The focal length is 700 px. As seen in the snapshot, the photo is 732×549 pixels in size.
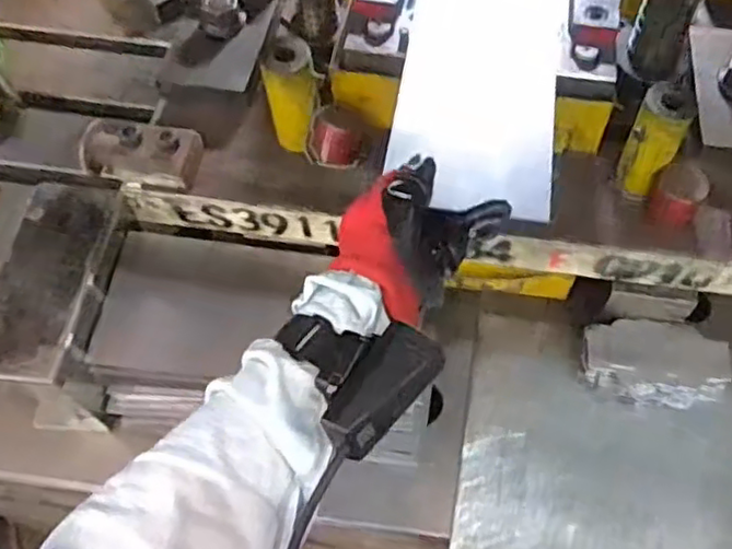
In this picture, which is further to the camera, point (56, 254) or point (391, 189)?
point (56, 254)

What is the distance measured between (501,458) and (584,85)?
1.068 feet

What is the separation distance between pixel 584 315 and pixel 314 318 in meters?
0.350

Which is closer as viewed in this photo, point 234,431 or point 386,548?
point 234,431

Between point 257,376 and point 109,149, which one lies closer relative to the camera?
point 257,376

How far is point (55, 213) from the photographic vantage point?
603 millimetres

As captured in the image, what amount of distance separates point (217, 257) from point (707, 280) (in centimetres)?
42.4

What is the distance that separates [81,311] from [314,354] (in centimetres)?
27.1

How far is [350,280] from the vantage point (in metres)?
0.400

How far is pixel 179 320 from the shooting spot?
0.611 metres

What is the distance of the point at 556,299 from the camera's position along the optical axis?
0.656 metres

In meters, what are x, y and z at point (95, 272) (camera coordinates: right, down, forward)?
(-0.214, -0.003, 0.590)

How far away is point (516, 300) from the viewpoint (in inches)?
26.50

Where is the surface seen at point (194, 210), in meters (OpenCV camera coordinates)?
(-0.145, -0.056, 0.618)

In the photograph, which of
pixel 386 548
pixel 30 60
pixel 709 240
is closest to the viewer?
pixel 709 240

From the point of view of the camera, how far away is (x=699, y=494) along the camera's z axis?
0.591 metres

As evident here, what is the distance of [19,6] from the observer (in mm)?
1015

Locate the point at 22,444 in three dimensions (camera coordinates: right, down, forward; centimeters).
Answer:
(-34.8, 17.3, 77.5)

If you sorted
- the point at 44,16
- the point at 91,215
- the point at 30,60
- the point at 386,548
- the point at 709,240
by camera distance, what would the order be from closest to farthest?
the point at 709,240, the point at 91,215, the point at 30,60, the point at 44,16, the point at 386,548

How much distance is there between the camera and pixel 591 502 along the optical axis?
1.950ft

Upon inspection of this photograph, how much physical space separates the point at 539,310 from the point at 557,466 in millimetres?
146

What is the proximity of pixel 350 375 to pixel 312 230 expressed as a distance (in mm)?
271

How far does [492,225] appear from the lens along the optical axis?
46.5 cm
